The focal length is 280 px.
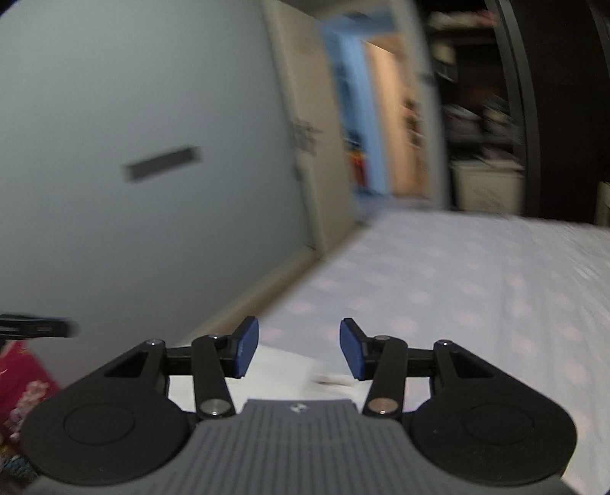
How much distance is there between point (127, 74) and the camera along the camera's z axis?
3.127 feet

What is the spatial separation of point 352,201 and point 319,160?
66.7cm

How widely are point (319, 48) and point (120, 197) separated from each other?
1973 mm

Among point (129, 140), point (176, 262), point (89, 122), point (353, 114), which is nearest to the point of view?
point (89, 122)

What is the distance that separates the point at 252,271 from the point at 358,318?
3.721 ft

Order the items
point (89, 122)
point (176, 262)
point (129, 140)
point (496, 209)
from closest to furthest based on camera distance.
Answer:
1. point (89, 122)
2. point (129, 140)
3. point (176, 262)
4. point (496, 209)

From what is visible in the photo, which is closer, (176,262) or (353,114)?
(176,262)

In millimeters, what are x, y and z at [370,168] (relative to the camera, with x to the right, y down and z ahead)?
(906, -1196, 3645)

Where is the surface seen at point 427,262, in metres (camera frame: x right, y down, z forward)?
(0.447, 0.022, 0.959)

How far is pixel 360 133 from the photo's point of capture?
3512 mm

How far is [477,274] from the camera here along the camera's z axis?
0.820 m

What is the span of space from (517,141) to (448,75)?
840 mm

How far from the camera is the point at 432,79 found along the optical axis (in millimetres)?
1770

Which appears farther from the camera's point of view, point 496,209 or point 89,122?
point 496,209

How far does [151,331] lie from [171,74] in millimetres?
1339

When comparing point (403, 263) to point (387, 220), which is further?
point (387, 220)

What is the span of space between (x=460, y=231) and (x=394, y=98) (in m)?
2.922

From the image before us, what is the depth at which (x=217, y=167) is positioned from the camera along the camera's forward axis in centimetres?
149.8

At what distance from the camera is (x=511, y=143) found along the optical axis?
5.730 feet

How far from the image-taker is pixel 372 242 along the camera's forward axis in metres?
1.195

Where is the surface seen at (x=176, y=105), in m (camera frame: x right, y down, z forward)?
(-0.659, -0.783, 1.214)

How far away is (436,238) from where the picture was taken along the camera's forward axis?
1.106 metres

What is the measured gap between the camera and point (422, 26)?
5.124 ft
